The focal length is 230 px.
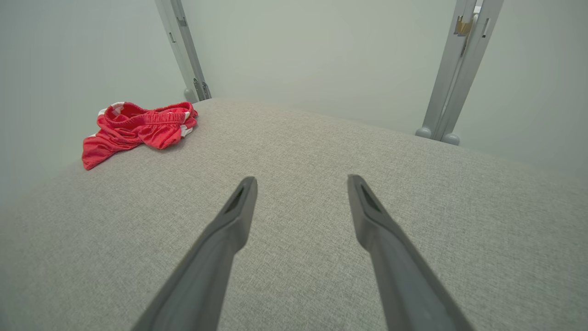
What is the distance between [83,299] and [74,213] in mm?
137

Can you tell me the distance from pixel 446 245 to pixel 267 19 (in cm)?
78.1

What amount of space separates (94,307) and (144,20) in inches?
37.61

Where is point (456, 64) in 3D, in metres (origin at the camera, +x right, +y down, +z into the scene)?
(0.368, -0.225, 0.498)

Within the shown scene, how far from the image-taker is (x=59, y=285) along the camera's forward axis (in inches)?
8.60

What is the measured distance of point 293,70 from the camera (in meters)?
0.767

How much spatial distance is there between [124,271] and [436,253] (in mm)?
293

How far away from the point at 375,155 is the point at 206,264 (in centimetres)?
28.8

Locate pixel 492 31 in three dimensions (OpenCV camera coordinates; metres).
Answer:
(0.399, -0.266, 0.432)

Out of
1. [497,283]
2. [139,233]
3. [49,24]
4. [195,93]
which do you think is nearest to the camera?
[497,283]

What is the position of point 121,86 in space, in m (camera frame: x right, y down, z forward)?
(-0.615, -0.281, 0.796)

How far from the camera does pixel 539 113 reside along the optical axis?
45.1cm

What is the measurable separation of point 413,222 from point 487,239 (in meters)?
0.063

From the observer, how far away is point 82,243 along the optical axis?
0.820ft

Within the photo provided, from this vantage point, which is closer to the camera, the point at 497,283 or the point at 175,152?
the point at 497,283

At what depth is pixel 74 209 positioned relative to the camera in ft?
0.958

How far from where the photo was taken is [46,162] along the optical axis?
2.235 ft

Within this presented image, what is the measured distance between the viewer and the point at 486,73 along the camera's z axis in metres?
0.473

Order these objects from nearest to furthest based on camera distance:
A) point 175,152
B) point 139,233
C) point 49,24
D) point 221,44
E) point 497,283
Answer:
1. point 497,283
2. point 139,233
3. point 175,152
4. point 49,24
5. point 221,44

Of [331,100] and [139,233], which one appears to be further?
[331,100]

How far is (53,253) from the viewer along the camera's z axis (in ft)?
0.812

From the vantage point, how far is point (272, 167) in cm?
30.6
